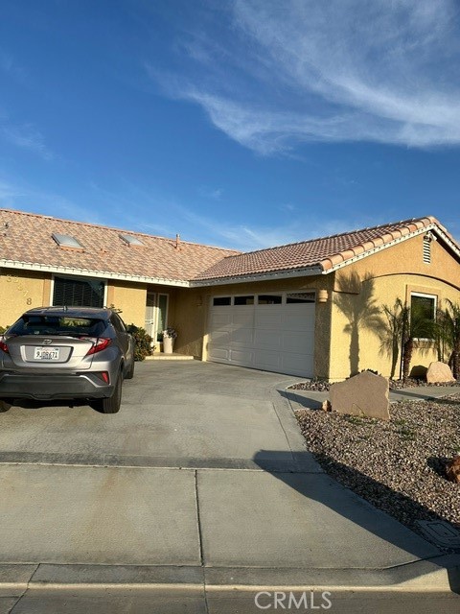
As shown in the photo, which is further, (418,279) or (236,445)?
(418,279)

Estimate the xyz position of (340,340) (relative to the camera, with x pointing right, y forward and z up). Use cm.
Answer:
(258, 1183, -77)

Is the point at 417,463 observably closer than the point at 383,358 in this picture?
Yes

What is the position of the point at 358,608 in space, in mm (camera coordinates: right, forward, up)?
(822, 3242, -1923)

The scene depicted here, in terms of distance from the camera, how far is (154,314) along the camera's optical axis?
1792 cm

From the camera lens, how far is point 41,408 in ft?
25.0

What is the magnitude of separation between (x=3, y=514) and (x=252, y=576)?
2.17 m

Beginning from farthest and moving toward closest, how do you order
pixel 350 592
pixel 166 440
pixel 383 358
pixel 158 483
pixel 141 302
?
pixel 141 302 > pixel 383 358 > pixel 166 440 > pixel 158 483 > pixel 350 592

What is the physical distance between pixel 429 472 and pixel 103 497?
3.53 m

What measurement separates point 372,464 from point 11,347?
4.66 metres

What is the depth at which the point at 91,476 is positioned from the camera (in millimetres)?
5148

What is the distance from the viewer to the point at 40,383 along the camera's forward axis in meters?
6.39

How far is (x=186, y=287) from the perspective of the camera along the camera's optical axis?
16.2 meters

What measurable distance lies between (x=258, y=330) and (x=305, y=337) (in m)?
1.92

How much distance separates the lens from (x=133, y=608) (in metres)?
3.13

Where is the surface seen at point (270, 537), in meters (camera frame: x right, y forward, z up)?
(0.33, 4.08, -1.85)

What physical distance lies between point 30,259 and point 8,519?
1012 centimetres

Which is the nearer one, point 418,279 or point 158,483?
point 158,483

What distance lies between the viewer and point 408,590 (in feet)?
11.5

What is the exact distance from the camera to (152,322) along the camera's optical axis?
17844 millimetres

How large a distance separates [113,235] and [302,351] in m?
9.09

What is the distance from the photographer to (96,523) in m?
4.15

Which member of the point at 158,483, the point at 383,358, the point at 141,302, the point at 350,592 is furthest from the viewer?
the point at 141,302
